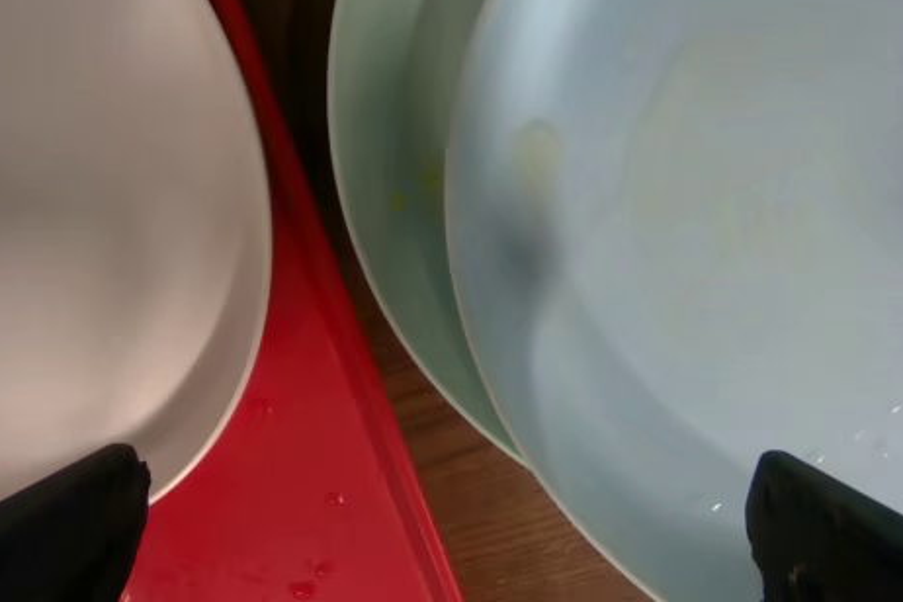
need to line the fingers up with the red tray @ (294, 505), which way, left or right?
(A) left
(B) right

(A)

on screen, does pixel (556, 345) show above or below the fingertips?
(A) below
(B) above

(B)

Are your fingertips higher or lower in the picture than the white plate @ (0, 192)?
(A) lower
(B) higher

(A)

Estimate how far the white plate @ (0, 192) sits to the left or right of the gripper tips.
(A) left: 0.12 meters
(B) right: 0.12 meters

(A)

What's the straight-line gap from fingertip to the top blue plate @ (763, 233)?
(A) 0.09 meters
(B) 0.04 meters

(A)

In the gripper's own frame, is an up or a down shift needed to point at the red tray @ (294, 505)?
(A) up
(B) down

(B)

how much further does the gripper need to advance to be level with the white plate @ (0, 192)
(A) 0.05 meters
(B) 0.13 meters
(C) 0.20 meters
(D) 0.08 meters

(D)

